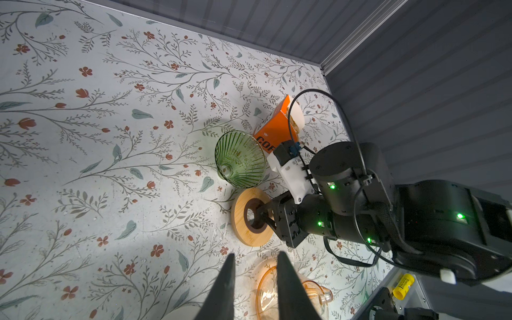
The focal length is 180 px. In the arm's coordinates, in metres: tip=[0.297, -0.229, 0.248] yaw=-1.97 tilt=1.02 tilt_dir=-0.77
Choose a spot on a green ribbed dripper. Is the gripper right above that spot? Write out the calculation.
Green ribbed dripper: at (240, 159)
Going straight down, the gripper lands at: (177, 258)
Gap right in the picture ≈ 0.082 m
Gap up in the picture ≈ 0.160 m
Picture right, in the arm's axes = (cos(yaw), sin(yaw)) = (cos(-1.97), sin(-1.97)) = (-0.389, -0.921)
Picture up, in the arm's axes = (-sin(yaw), cos(yaw)) = (0.921, -0.389)
Move = gap right * picture right + gap up * picture up = 0.082 * (-0.389, -0.921) + 0.160 * (0.921, -0.389) = (0.115, -0.138) m
New position = tip + move = (0.297, -0.229) + (0.115, -0.138) = (0.412, -0.367) m
Length of the move = sqrt(0.115^2 + (-0.138)^2) = 0.180 m
Lined up (within 0.02 m)? 0.180 >= 0.02, so no
